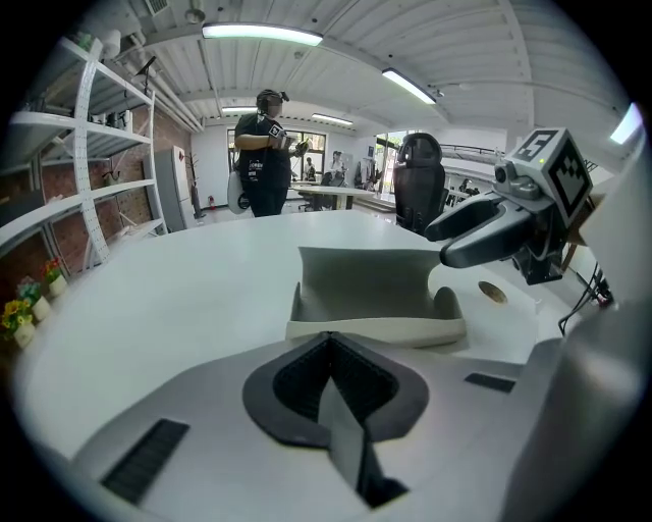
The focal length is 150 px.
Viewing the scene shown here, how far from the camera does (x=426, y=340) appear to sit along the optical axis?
106mm

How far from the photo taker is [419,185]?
65.5 cm

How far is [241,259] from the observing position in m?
0.24

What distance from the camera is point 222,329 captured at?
0.12 metres

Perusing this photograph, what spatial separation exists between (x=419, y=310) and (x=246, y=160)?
1375mm

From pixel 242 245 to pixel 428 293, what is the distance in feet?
1.06

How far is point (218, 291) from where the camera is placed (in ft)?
0.55

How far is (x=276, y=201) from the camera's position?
1244 millimetres

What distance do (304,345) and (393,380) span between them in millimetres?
55

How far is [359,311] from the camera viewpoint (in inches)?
6.31

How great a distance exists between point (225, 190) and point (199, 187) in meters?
0.82

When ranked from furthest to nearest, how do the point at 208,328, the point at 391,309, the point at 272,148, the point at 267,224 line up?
the point at 272,148 → the point at 267,224 → the point at 391,309 → the point at 208,328

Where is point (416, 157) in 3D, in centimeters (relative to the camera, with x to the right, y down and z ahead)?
(45.5, -51.6, 63.7)

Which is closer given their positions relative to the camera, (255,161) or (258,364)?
(258,364)

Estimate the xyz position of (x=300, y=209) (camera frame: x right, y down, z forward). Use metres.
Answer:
(-0.715, -1.309, 3.962)

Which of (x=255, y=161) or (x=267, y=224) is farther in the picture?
(x=255, y=161)

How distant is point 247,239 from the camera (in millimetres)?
304

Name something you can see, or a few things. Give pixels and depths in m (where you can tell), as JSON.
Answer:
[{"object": "person", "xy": [268, 153], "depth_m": 0.986}, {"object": "case", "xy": [371, 291]}]
